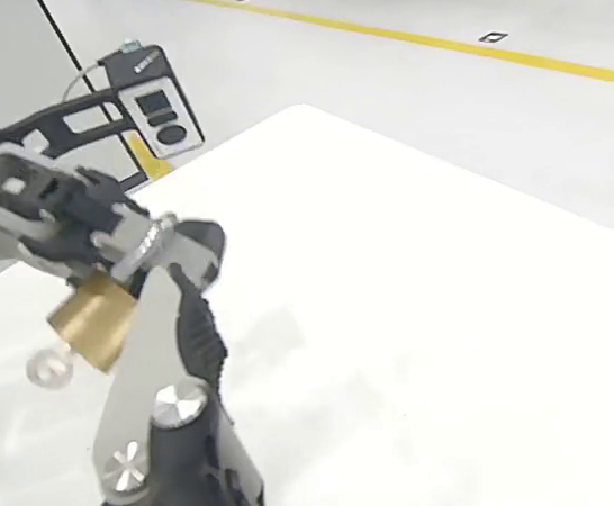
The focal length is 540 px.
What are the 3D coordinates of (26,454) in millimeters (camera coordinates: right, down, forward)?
(-222, 162, 482)

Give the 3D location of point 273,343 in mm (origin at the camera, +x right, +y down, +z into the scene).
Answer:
(-24, 75, 468)

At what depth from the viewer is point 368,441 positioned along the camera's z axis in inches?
14.20

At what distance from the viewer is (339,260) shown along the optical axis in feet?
1.70

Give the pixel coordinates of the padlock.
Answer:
(92, 324)

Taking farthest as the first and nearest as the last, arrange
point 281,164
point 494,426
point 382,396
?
point 281,164 → point 382,396 → point 494,426

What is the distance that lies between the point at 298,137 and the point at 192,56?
3.64 metres

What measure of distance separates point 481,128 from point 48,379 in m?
1.90

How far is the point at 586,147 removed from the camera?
5.689 ft

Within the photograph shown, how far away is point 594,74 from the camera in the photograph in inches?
82.64

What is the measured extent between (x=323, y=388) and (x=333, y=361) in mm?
25

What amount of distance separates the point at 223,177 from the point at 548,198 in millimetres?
1232

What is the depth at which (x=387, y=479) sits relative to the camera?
33.5 centimetres

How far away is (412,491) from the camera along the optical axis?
323 millimetres

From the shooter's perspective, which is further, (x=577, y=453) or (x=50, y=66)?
(x=50, y=66)

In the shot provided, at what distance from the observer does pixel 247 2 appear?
16.194 feet

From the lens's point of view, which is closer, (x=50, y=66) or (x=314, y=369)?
(x=314, y=369)

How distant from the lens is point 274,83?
3212 millimetres
